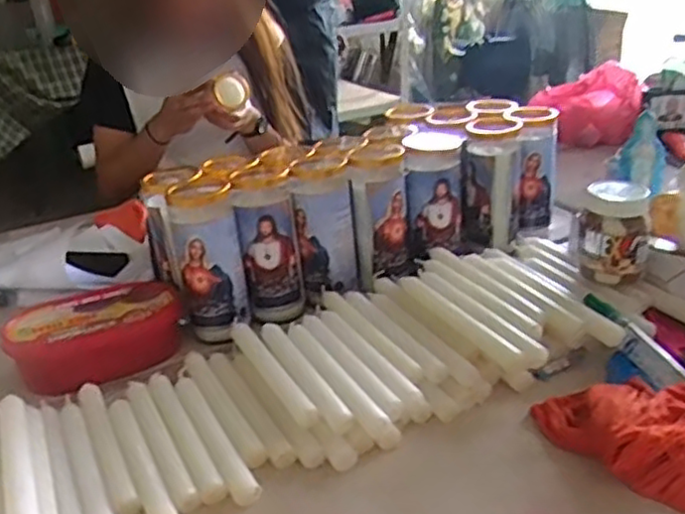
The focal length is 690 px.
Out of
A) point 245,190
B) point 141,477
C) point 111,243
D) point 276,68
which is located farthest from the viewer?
point 276,68

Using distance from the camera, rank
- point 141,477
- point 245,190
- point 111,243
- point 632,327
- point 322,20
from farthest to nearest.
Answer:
point 322,20 → point 111,243 → point 245,190 → point 632,327 → point 141,477

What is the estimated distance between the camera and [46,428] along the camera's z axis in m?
0.651

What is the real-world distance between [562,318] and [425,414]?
0.188 meters

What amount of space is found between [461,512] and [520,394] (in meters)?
0.180

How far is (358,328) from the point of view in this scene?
2.504 ft

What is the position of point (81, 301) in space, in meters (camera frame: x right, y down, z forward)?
(-0.317, 0.054, 0.851)

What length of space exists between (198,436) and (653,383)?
0.447 m

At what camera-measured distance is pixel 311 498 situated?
58.3cm

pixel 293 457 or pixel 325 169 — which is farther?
pixel 325 169

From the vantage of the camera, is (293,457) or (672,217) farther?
(672,217)

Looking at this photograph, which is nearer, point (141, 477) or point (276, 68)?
point (141, 477)

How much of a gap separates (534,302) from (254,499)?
0.364m

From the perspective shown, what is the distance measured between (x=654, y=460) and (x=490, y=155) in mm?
505

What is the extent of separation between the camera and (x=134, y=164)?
1528 mm

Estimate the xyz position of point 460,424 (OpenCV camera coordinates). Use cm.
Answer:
(11.1, 15.8, 65.0)

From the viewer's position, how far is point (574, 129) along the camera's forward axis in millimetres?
1510

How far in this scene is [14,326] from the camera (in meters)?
0.794

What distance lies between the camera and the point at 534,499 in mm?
543

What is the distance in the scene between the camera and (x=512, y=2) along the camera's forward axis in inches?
96.44

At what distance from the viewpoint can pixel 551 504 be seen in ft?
1.757

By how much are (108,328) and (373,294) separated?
30.2cm

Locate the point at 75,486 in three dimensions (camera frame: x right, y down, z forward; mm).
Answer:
(-224, 194, 585)
